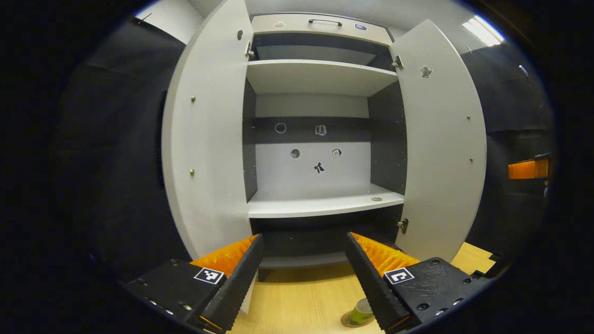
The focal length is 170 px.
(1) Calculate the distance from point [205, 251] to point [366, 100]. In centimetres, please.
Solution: That's roughly 83cm.
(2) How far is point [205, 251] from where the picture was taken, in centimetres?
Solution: About 18cm from the camera.
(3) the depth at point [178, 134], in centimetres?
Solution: About 15cm from the camera.
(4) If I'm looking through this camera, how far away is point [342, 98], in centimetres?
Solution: Its depth is about 68cm.
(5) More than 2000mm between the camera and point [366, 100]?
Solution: Nope
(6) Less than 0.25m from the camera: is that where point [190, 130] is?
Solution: Yep
